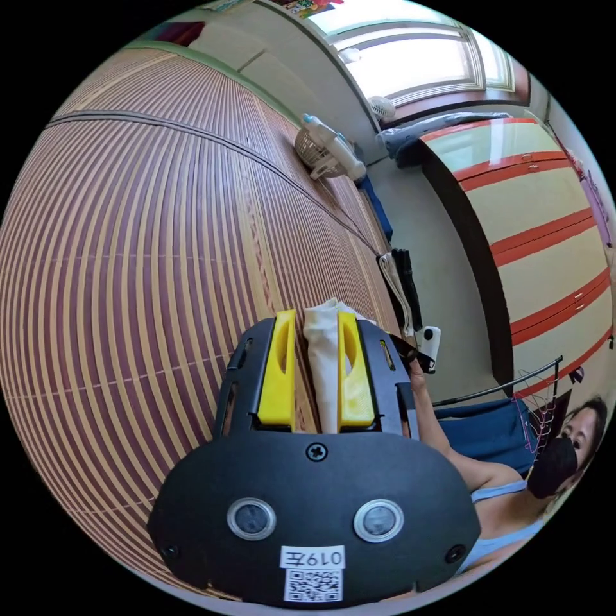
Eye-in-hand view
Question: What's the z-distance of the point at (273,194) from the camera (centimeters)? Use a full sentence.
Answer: From the viewpoint of this photo, the point at (273,194) is 28.2 centimeters away.

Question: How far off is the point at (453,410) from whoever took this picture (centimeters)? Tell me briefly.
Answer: The depth of the point at (453,410) is 84.1 centimeters.

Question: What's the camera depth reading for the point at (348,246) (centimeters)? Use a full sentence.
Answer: From where the picture was taken, the point at (348,246) is about 55.5 centimeters away.

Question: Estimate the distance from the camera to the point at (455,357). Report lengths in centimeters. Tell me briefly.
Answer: The depth at the point at (455,357) is 130.6 centimeters.

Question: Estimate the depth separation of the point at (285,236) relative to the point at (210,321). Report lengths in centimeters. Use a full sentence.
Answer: The range offset of the point at (285,236) beyond the point at (210,321) is 14.0 centimeters.

